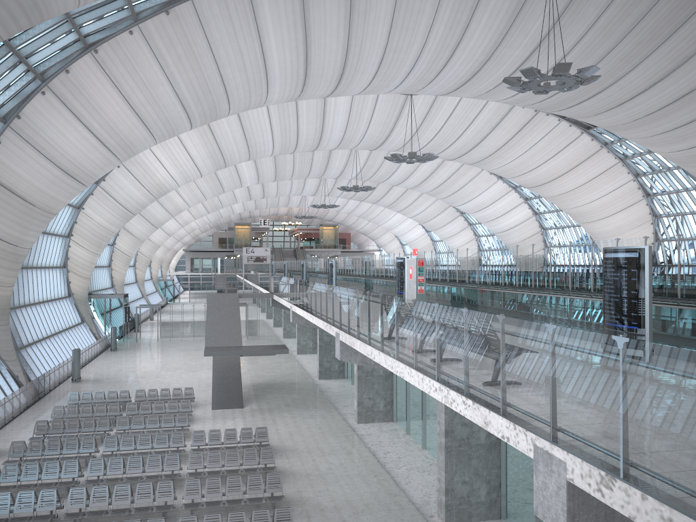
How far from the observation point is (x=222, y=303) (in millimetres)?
31469

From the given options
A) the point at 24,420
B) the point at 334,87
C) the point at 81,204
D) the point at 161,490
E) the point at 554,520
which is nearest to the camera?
the point at 554,520

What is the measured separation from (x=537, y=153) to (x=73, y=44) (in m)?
38.5

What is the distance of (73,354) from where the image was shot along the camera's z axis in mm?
33784

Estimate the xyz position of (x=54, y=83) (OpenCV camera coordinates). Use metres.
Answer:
(-11.89, -7.19, 24.38)

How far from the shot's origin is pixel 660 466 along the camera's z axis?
405cm

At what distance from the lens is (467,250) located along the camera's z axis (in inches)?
890

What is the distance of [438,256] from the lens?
84.4 ft

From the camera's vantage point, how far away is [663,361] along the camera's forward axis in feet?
13.2

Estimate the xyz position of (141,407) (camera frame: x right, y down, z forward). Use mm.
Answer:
(-8580, 6072, 24988)

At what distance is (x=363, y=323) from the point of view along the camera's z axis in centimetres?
1241

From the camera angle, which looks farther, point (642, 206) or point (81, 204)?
point (642, 206)

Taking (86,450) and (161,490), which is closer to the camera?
(161,490)

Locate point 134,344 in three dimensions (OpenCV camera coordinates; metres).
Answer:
(-17.59, 6.93, 49.75)

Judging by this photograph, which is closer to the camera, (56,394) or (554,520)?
(554,520)

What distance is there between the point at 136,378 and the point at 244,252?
9.70 meters

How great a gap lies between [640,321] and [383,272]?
25093mm

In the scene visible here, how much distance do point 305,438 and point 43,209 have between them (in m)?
17.1

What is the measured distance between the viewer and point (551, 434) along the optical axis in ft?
17.7

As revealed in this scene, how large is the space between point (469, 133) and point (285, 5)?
2702 cm

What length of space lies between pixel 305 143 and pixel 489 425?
4478 cm

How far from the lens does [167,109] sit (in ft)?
94.0

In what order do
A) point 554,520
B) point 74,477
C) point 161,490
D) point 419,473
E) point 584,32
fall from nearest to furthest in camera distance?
point 554,520 < point 161,490 < point 74,477 < point 419,473 < point 584,32
